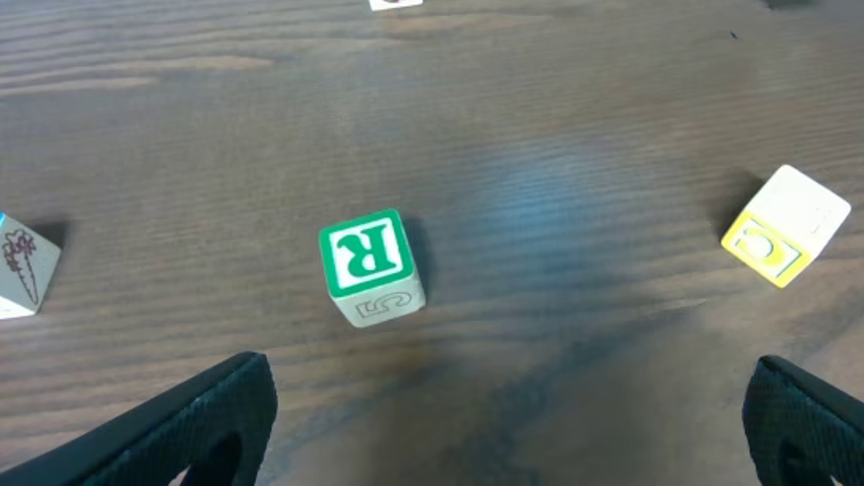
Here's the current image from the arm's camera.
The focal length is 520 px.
**Is the block at (x=790, y=221) at a distance of less than 63 mm from the tips of the gripper fingers?**
No.

**How far past the fingertips, in the pointing direction, is the cube at (x=27, y=256)?**
It's 101 mm.

**Do we move right or left to line up with the cube at (x=27, y=256)?**
The cube at (x=27, y=256)? left.

